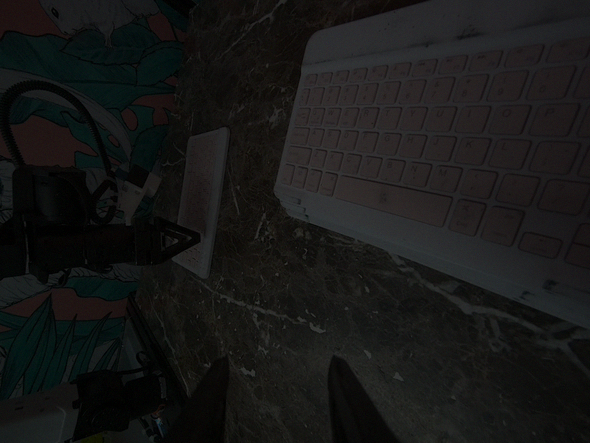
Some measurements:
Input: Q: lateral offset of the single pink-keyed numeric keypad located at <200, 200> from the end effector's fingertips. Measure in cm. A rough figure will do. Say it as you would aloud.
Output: left: fourteen centimetres
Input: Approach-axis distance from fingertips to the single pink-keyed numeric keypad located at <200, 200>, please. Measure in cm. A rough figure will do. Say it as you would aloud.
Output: thirty-six centimetres
